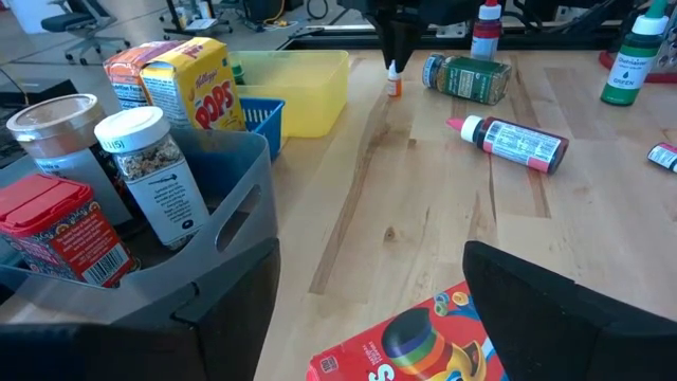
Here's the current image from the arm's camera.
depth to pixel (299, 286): 24.9 centimeters
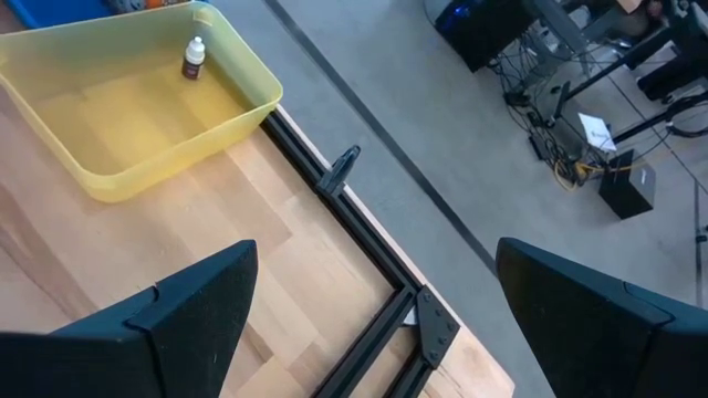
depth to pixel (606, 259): 220.7 centimeters
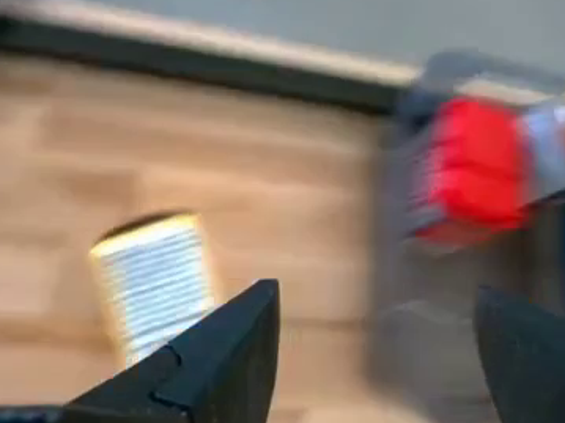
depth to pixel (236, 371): 7.5 centimeters
